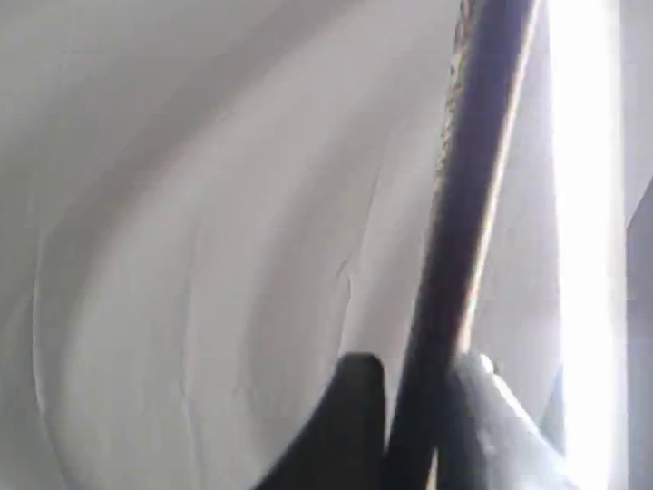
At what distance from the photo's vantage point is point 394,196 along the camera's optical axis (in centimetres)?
139.3

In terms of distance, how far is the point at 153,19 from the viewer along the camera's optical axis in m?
1.235

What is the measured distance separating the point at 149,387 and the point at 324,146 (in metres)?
0.578

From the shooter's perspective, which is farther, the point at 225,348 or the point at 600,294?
the point at 225,348

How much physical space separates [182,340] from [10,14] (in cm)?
62.6

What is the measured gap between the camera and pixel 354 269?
4.804 feet

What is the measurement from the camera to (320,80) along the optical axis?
4.229ft

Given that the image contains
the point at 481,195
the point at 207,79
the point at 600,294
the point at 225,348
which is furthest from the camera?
the point at 225,348

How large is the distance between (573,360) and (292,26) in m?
1.033

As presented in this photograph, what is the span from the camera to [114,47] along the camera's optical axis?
49.31 inches

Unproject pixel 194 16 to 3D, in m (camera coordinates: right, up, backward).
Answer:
(-0.197, 0.342, -1.239)

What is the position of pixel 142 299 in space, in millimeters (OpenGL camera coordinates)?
(-318, -95, -1464)

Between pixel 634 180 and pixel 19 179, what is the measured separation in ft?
3.392

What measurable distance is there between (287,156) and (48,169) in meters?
0.375

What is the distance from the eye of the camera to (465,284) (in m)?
0.102

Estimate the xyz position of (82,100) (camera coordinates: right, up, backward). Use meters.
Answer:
(-0.372, 0.223, -1.291)

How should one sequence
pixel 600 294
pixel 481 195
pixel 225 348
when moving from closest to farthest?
pixel 481 195 → pixel 600 294 → pixel 225 348

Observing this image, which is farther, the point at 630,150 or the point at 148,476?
the point at 148,476

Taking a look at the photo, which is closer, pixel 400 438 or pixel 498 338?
pixel 400 438

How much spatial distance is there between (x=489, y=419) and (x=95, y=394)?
5.059 ft

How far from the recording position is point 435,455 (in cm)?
9.3

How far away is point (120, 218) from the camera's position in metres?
1.378

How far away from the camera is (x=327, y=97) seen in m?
1.303
